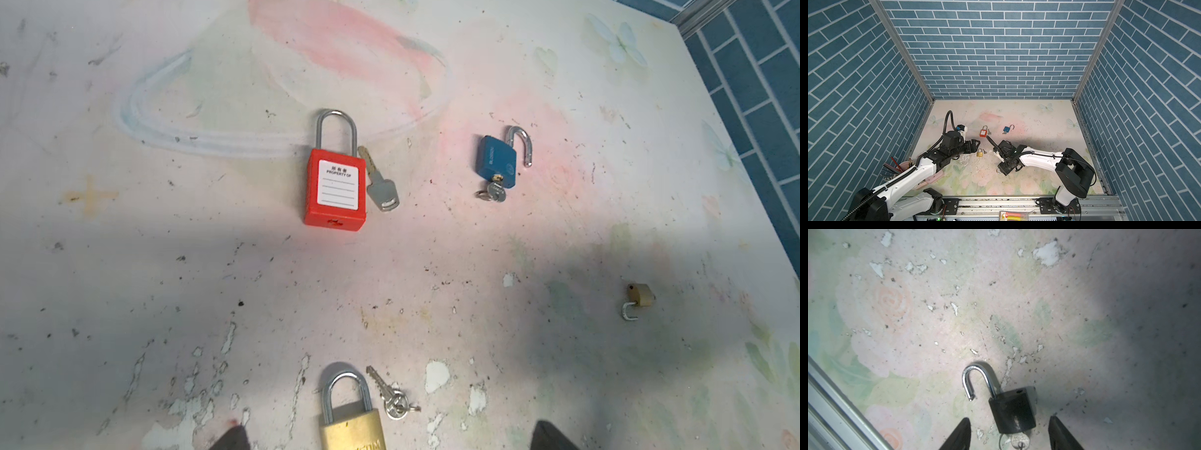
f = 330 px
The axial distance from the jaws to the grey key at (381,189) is 7 inches.
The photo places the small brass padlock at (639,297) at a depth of 13 inches.
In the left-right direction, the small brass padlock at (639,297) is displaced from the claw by 10 inches right.
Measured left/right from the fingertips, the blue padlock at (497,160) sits 4 inches right.
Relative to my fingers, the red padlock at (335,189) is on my left.
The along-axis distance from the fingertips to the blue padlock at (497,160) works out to 9 inches.
